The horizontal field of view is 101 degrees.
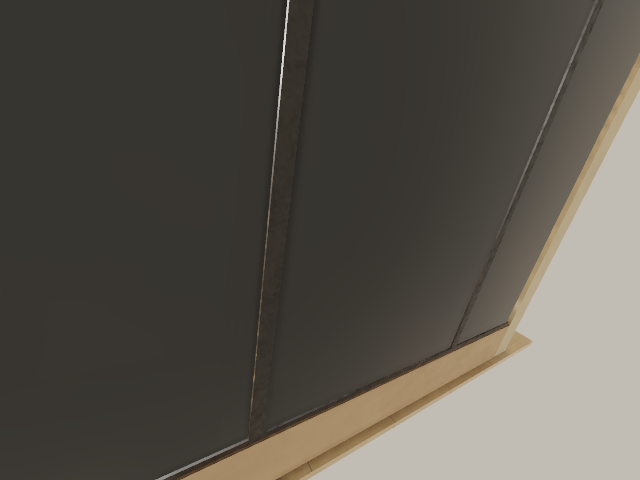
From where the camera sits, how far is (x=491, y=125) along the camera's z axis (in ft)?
3.663

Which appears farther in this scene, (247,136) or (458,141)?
(458,141)

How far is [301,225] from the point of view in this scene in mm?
827

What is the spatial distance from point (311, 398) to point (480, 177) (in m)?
1.282

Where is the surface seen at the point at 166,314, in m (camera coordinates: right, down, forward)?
(-0.416, 0.202, 0.717)

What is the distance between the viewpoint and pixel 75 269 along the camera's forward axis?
576mm

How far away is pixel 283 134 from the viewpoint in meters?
0.681

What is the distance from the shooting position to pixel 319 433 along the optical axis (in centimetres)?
133.7

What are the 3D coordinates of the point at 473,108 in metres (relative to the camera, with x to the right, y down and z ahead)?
(0.591, -0.506, 1.020)

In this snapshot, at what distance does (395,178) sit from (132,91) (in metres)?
0.775

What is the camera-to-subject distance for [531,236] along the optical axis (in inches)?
70.98

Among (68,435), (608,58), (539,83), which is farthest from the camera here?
(608,58)

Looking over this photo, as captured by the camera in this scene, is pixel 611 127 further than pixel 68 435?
Yes

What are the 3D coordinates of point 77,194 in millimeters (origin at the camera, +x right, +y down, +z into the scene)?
(-485, -91, 530)

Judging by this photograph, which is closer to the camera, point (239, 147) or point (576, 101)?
point (239, 147)

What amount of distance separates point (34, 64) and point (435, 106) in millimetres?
1011

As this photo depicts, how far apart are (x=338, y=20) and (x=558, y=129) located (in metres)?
1.456

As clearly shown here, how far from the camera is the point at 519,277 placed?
199.1 centimetres

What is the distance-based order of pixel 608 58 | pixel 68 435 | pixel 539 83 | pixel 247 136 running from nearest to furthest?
1. pixel 247 136
2. pixel 68 435
3. pixel 539 83
4. pixel 608 58

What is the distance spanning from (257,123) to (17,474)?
1.085 meters

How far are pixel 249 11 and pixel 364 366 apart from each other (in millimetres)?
1424

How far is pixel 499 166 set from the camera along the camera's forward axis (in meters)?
1.269

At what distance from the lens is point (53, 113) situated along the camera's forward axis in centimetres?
47.1
